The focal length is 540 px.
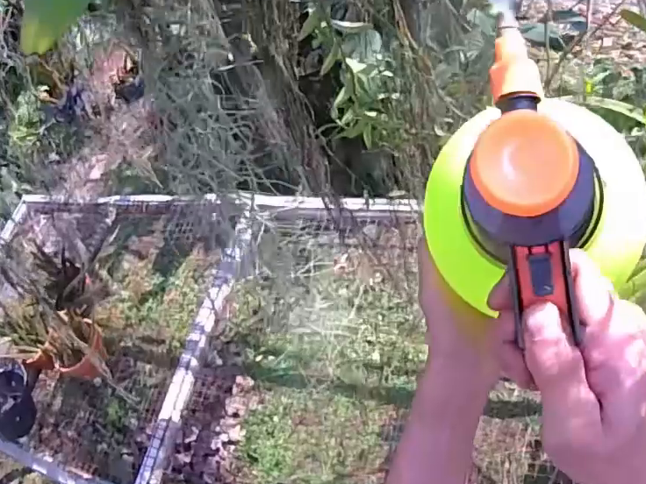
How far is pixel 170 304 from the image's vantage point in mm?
2266

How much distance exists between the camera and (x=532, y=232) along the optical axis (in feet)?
0.649

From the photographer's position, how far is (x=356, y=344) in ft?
6.168

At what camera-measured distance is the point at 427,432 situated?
37.4 centimetres

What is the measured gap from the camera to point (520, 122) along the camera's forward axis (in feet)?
0.488

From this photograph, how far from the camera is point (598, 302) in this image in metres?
0.198

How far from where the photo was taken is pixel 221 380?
1894 mm
